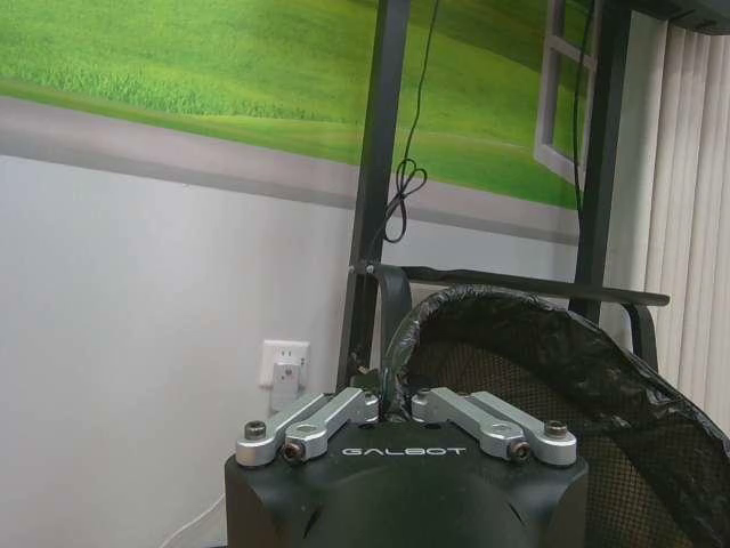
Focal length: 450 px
1. What margin of depth does the spot at pixel column 662, row 270 have over the spot at pixel column 367, row 177? A rough figure will do. Answer in a sentence.
The depth of the spot at pixel column 662, row 270 exceeds that of the spot at pixel column 367, row 177 by 0.24 m.
2. how far the spot at pixel column 321, row 74 from the spot at pixel column 123, row 53
A rough figure will do. Answer in a sentence.
The straight-line distance between the spot at pixel column 321, row 74 and the spot at pixel column 123, row 53 is 0.33 m.
3. 0.45 m — is the spot at pixel column 321, row 74 closer than that to the camera?
no
